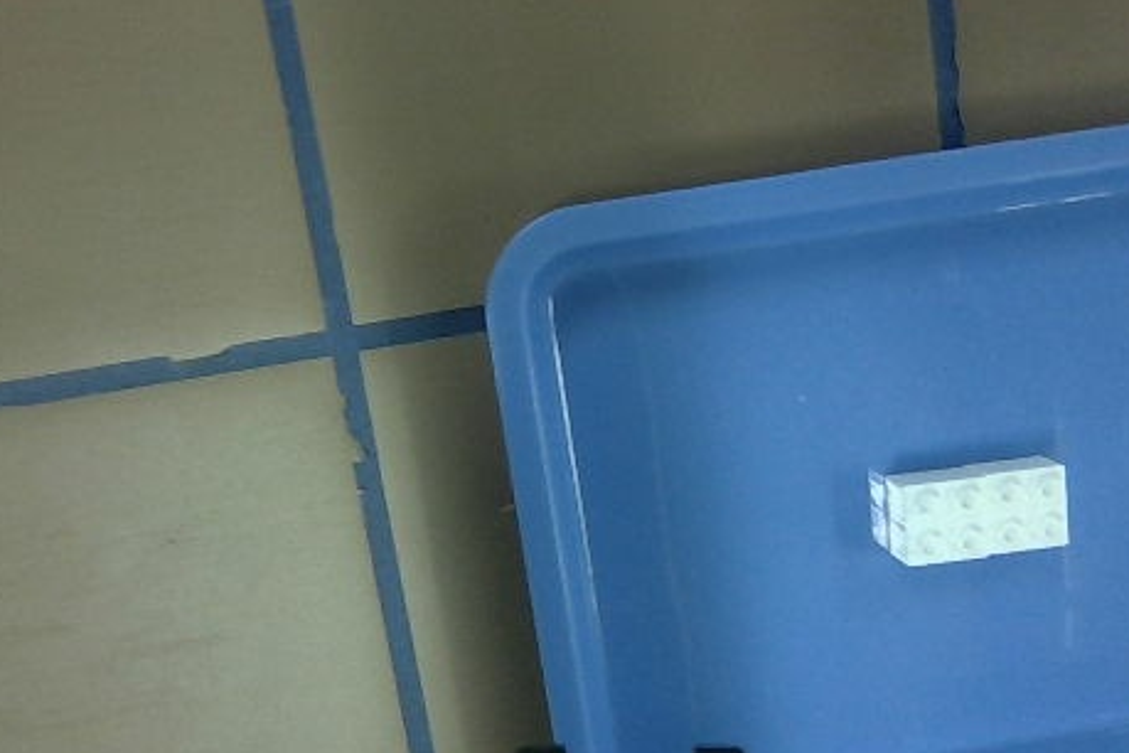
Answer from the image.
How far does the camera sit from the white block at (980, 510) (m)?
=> 0.436 meters.
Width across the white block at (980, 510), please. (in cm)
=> 3.6 centimeters.
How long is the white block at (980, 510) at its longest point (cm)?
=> 7.3 centimeters.
